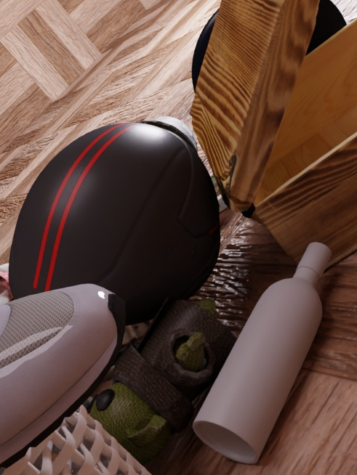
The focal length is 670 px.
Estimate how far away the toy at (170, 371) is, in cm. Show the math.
Endpoints: (214, 304), (100, 423)
Actual size ~ 13.9 cm
Apparent size = sqrt((214 - 100)**2 + (423 - 304)**2) = 165 px
Distance from the camera = focal length * actual size / apparent size = 670 * 13.9 / 165 = 56.4 cm
